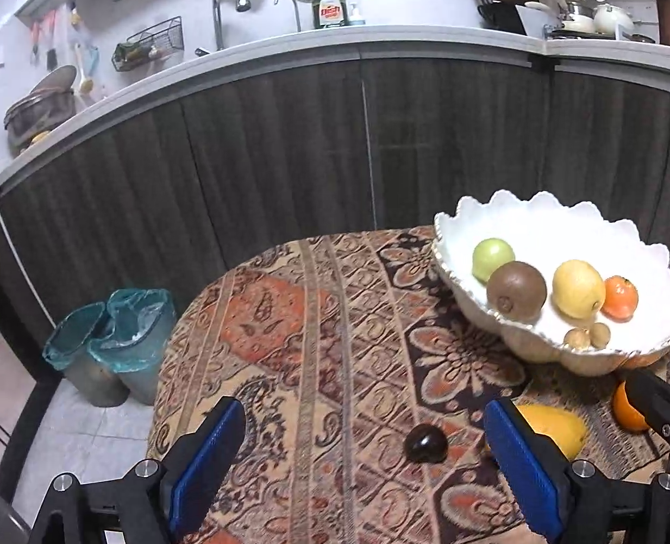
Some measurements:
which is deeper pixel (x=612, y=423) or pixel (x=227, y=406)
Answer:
pixel (x=612, y=423)
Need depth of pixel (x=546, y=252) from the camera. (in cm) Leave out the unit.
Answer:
35.1
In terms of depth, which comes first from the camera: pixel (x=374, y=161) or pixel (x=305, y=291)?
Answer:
pixel (x=305, y=291)
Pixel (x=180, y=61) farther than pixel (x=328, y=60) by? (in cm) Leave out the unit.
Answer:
40.7
